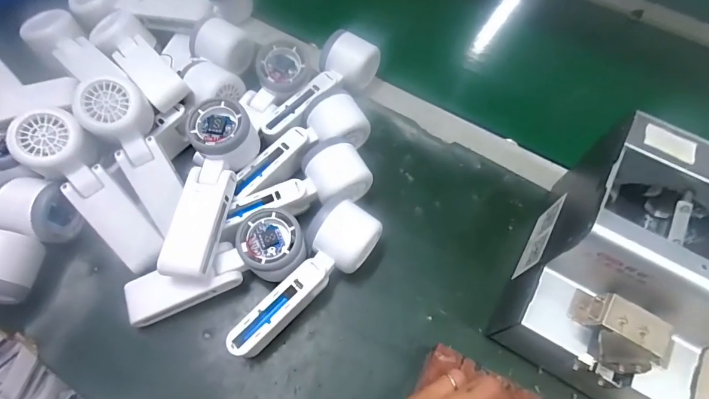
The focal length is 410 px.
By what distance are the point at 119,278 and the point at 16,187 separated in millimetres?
126

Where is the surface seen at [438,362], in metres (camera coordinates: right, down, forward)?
(0.067, 0.131, 0.326)

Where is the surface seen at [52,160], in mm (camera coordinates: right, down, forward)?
(-261, -34, 352)

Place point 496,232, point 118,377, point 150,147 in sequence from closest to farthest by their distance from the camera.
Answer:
point 118,377 < point 150,147 < point 496,232

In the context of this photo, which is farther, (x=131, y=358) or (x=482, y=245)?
(x=482, y=245)

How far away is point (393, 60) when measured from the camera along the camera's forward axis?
700 millimetres

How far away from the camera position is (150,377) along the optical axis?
0.348m

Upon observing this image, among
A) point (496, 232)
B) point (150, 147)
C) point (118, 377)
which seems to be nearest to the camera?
point (118, 377)

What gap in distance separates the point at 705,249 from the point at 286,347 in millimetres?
358

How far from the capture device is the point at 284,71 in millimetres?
439

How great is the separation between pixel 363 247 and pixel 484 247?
0.132 m

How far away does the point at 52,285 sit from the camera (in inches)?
15.17

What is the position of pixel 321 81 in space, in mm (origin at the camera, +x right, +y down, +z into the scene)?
(-37, -131, 451)

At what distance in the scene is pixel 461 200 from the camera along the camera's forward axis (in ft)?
1.418

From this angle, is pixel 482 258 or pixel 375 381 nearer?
pixel 375 381

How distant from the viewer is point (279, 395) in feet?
1.146

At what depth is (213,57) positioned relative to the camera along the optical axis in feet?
1.553

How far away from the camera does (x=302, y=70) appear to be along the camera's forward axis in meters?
0.441

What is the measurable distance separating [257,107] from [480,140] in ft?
0.843

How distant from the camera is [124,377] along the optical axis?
34.6cm

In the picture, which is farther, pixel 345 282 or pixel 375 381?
pixel 345 282

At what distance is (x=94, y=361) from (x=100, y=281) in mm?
70

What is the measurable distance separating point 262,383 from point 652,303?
1.050ft
